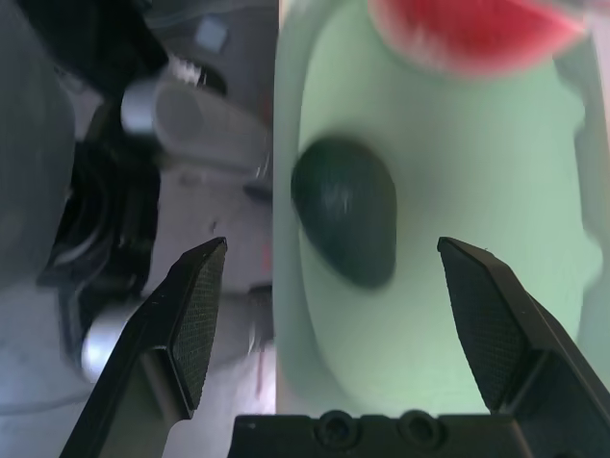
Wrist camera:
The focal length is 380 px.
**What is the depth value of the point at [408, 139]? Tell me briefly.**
Looks like 22.4 cm.

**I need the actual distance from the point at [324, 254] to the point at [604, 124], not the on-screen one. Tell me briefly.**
About 17.3 cm.

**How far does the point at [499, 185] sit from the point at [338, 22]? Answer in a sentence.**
It's about 14.0 cm.

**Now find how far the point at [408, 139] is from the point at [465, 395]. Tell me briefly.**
Just about 14.7 cm.

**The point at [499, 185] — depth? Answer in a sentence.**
That's 21.5 cm.

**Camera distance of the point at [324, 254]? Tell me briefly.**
Approximately 21.7 cm.

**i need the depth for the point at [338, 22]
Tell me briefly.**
Estimated at 23.7 cm.

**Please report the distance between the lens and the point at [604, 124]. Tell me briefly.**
About 21.3 cm.

